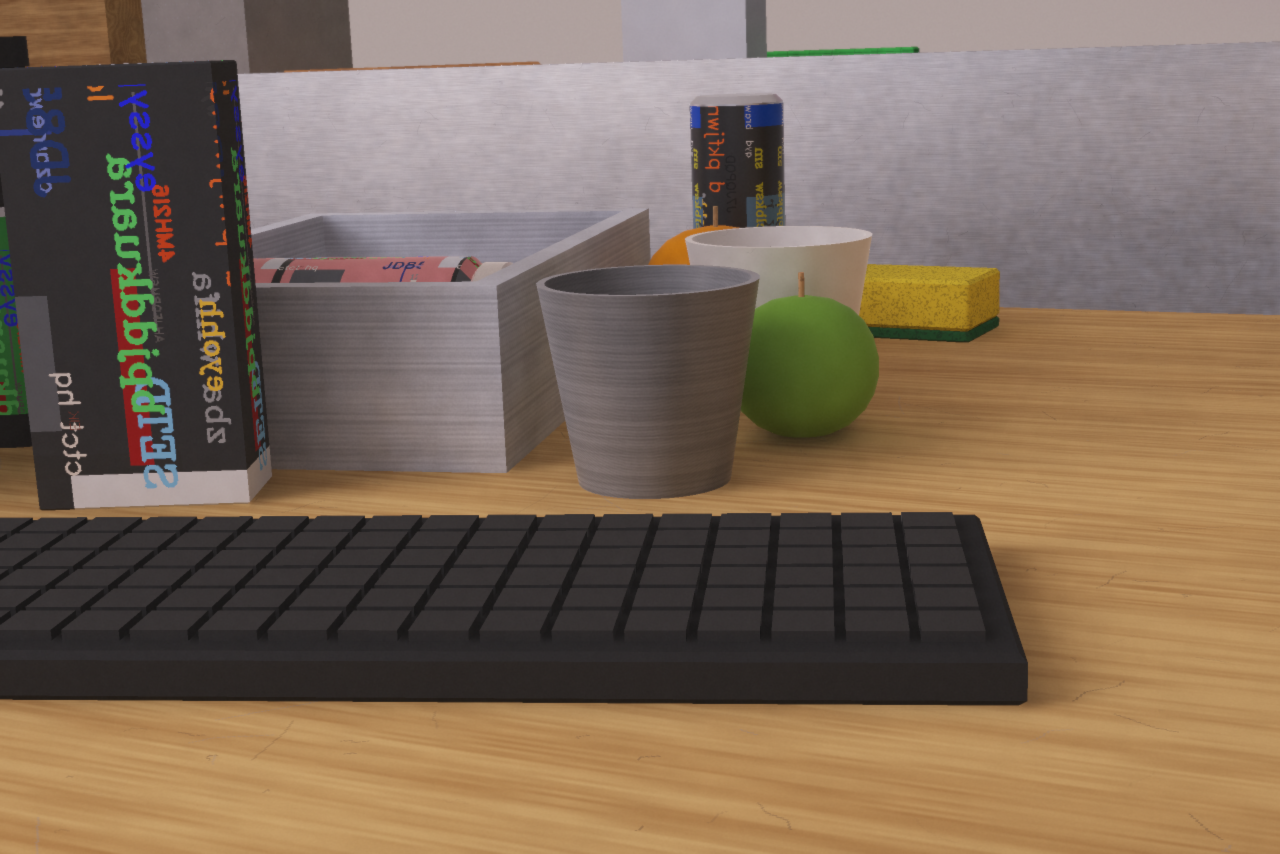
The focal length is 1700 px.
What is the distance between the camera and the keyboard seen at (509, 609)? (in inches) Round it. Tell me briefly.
Roughly 18 inches from the viewpoint.
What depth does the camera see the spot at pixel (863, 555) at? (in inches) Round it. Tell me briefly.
Roughly 20 inches.
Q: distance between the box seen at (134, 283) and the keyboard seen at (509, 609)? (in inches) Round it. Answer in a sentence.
That's roughly 10 inches.
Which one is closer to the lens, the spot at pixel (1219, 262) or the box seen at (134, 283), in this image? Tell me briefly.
Closer: the box seen at (134, 283)
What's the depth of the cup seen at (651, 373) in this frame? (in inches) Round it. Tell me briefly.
Roughly 24 inches.
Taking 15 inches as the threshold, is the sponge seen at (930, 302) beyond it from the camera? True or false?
True
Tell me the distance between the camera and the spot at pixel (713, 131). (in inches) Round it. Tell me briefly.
Approximately 37 inches.
